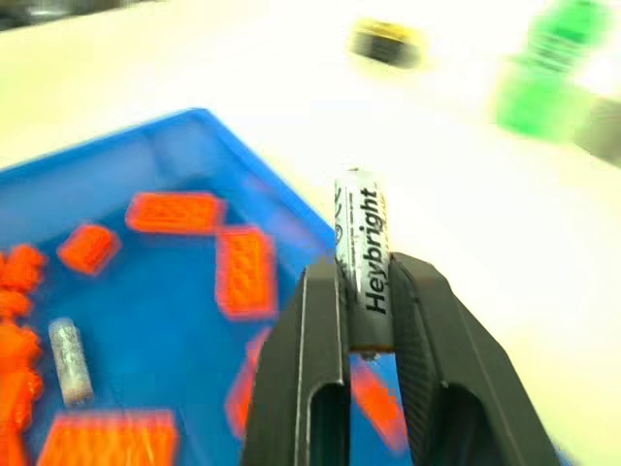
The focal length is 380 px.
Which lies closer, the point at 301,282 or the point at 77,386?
the point at 301,282

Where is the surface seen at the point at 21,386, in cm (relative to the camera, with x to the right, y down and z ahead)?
(-14.5, 7.9, 19.4)

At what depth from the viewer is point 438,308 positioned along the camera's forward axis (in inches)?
2.66

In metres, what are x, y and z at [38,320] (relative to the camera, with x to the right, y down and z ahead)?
(-0.157, 0.052, 0.222)

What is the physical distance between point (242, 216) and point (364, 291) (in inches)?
7.58

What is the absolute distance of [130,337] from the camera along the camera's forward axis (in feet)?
0.702

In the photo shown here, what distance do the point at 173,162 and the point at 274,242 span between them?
0.111 metres

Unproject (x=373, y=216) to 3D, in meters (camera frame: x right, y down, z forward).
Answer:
(0.017, -0.004, 0.095)

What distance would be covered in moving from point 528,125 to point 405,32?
22.1cm

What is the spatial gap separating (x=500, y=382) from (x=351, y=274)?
37mm

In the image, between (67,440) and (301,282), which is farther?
(67,440)

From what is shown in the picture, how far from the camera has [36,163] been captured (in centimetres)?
24.0

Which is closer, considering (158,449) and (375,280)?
(375,280)

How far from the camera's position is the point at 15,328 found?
0.215m

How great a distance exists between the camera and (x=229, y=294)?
22.5cm

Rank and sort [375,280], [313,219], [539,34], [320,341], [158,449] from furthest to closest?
[539,34]
[313,219]
[158,449]
[375,280]
[320,341]

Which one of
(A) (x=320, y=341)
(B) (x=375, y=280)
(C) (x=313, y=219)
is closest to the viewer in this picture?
(A) (x=320, y=341)

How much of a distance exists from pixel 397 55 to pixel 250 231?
33.9cm

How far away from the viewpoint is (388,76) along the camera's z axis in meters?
0.438

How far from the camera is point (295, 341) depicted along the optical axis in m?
0.063

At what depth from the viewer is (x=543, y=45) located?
1.086 ft

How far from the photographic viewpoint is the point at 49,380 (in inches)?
7.93

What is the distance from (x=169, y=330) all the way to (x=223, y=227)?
78 mm
